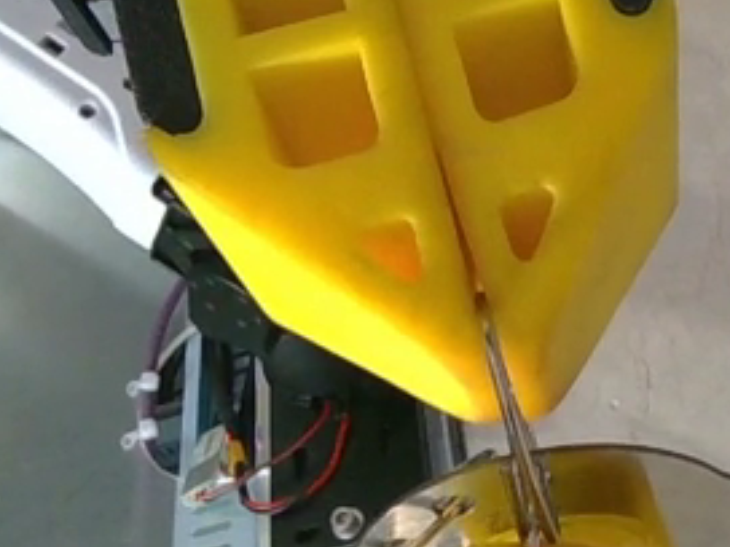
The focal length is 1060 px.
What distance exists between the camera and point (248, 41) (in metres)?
0.097

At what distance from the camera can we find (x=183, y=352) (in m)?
0.553

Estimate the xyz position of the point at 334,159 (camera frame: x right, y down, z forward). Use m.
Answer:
(-0.003, -0.011, 0.102)

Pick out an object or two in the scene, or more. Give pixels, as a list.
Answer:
- wire [519,470]

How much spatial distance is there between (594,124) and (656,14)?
1.2 cm

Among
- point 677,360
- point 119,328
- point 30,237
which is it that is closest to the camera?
point 677,360

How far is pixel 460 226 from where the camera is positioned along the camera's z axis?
93 millimetres

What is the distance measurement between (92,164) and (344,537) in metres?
0.180

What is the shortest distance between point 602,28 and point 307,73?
27 mm

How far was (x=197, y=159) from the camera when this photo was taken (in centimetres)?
9.7

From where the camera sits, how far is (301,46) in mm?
96

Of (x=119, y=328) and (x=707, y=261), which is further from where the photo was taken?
(x=119, y=328)

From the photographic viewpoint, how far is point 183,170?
9.7 cm

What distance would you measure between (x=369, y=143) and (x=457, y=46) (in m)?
0.013

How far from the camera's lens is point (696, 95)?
1.765 feet

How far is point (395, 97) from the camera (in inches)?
3.71

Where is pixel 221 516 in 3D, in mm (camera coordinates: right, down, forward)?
(-61, 107, 485)

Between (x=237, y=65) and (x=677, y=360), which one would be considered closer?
(x=237, y=65)
